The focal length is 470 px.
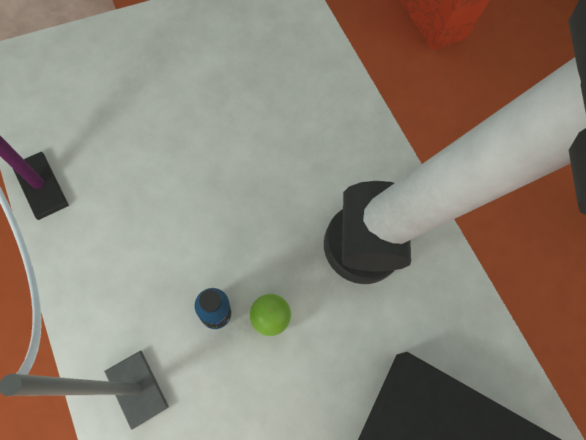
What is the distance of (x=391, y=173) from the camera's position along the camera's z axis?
0.88 m

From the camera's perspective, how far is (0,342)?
1.34 m

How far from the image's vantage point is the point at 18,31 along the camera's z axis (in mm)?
1288

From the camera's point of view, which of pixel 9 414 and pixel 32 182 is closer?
pixel 32 182

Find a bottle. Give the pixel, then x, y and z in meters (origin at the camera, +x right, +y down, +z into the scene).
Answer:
(213, 308), at (-0.111, 0.123, 0.656)

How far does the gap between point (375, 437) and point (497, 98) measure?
1507mm

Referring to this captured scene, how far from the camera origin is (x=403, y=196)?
598mm

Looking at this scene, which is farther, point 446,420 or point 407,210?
point 446,420

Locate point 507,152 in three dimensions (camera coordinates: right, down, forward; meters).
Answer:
(0.205, -0.064, 0.448)

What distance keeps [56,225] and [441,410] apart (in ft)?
2.23

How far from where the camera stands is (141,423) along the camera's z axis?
27.22 inches

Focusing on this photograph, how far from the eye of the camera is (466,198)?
0.52m

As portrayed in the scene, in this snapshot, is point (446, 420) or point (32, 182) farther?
point (32, 182)

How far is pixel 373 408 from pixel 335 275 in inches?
8.55

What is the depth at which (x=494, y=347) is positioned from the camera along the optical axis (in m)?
0.79

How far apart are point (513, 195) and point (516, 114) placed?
1.34 meters

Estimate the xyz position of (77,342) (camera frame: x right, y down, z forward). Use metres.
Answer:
(-0.336, 0.190, 0.734)

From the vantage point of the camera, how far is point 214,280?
2.575 feet
